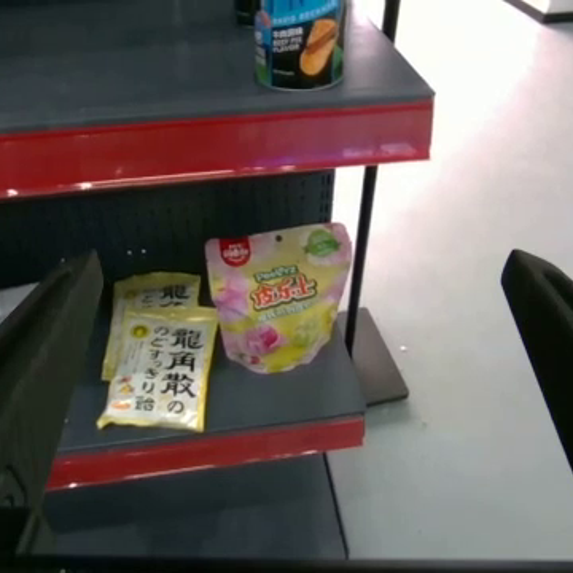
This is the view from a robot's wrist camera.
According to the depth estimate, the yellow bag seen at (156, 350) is 28.3in from the camera.
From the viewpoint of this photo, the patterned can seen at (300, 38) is 13.6in away.
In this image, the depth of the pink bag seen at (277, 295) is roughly 25.4in.
